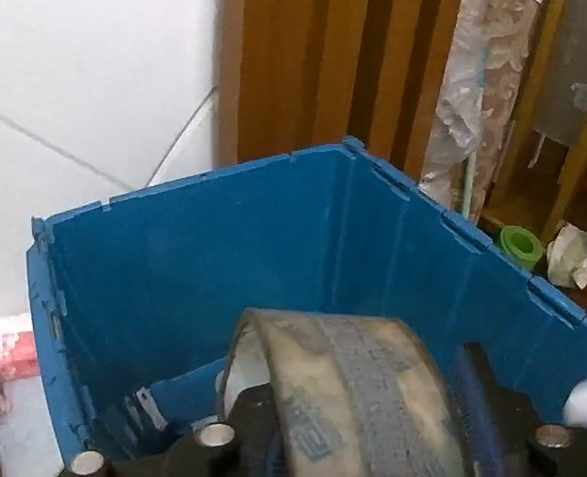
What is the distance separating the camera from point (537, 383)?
1.280ft

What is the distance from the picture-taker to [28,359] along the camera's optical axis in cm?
57.5

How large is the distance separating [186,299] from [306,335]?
0.466m

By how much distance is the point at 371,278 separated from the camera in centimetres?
58.9

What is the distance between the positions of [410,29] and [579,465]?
2.485 feet

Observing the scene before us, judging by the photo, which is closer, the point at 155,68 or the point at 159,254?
the point at 159,254

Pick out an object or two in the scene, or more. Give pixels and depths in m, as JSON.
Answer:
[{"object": "blue plastic crate", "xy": [238, 242], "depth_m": 0.558}]

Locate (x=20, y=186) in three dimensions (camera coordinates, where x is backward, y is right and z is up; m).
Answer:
(-0.558, -0.406, 0.073)

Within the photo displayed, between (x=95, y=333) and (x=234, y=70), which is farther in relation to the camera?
(x=234, y=70)

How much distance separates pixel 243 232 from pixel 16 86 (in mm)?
381

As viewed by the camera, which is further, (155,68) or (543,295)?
(155,68)

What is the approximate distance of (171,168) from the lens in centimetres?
73.6

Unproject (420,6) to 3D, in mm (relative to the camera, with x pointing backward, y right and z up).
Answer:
(-707, 216, 428)

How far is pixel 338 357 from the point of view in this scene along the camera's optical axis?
0.102 meters

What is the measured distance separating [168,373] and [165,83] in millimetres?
430

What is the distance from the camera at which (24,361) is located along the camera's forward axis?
0.572m

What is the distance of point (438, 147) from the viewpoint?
3.239ft

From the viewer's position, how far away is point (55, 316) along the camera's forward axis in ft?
1.045
